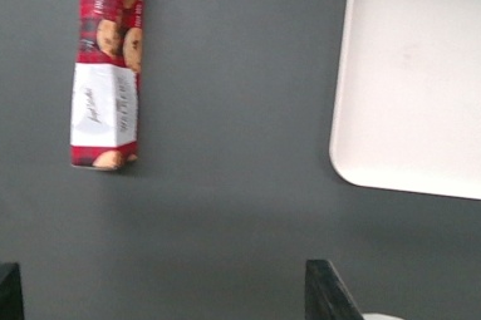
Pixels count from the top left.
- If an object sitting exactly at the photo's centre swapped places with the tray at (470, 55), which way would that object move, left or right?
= right
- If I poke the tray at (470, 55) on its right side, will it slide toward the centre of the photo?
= yes
